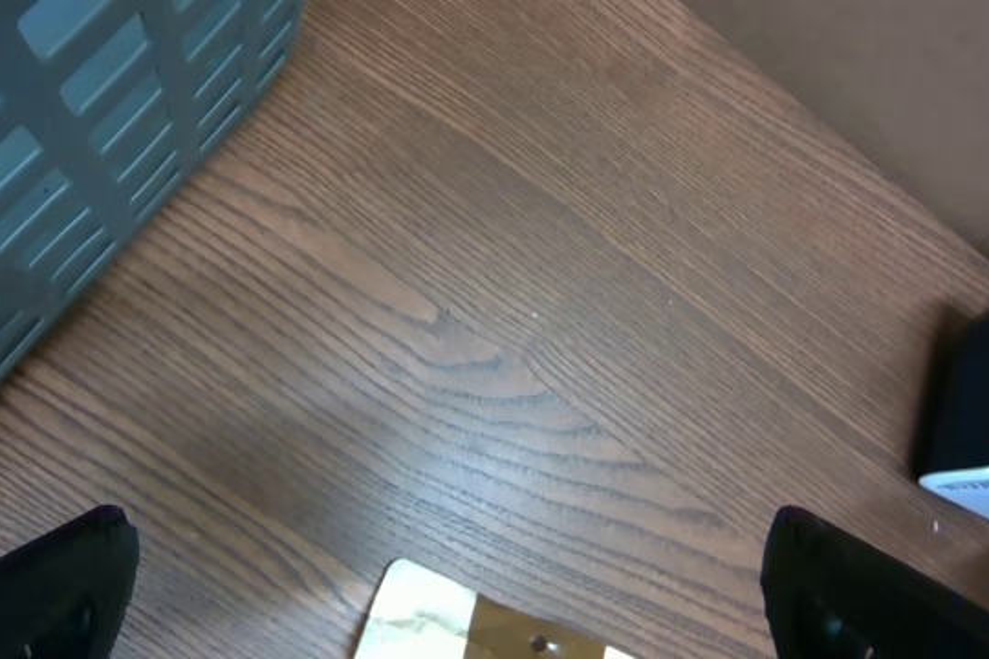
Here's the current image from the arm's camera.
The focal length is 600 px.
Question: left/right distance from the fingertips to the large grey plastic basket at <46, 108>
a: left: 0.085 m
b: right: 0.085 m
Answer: a

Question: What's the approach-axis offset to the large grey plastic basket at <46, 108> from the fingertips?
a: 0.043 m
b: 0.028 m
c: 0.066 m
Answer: c

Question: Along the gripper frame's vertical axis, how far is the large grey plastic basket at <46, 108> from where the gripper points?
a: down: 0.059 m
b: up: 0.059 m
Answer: b

